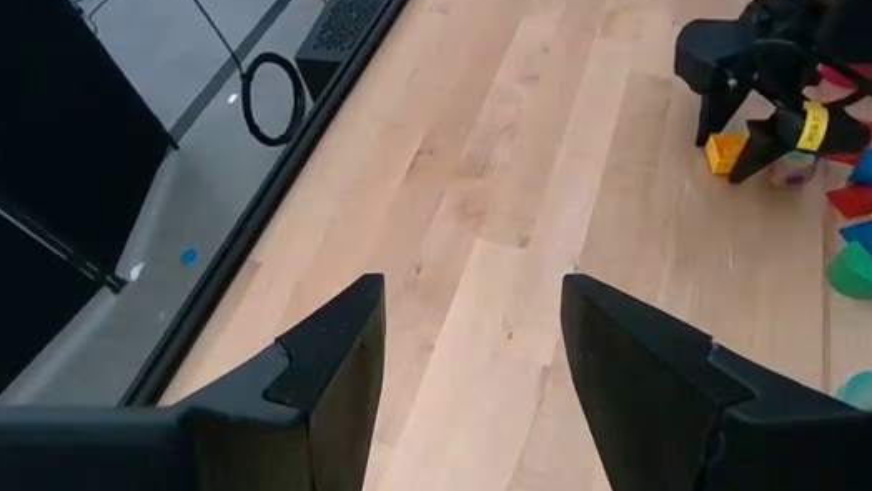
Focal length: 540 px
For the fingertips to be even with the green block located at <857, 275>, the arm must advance 27.4 centimetres.
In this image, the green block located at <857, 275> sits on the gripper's right.
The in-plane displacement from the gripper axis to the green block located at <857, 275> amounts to 32.3 centimetres right and 12.9 centimetres down.
